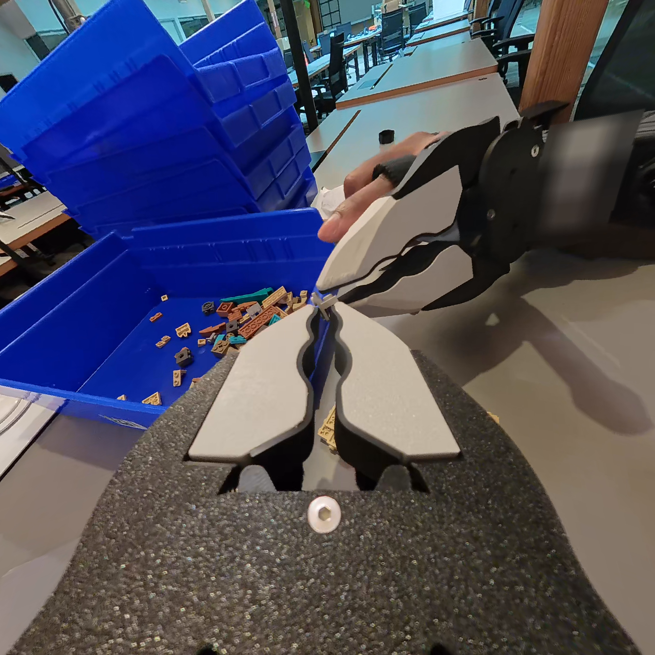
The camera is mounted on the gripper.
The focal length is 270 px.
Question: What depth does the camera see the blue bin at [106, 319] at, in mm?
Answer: 339

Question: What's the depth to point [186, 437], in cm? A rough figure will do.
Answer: 7

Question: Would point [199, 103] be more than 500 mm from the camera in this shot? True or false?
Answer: false

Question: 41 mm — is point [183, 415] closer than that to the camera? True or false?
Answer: false

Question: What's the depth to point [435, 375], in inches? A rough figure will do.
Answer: 3

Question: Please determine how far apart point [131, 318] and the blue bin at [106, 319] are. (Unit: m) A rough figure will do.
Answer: 0.03

